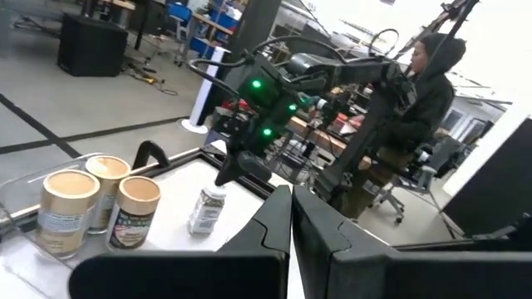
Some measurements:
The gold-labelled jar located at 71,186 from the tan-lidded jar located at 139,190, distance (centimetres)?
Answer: 8.1 cm
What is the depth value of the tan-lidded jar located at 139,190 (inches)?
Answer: 15.2 in
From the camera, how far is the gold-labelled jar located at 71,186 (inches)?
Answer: 13.3 in
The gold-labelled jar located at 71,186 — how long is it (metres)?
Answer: 0.113 m
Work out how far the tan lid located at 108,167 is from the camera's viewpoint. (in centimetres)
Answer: 39.8 cm
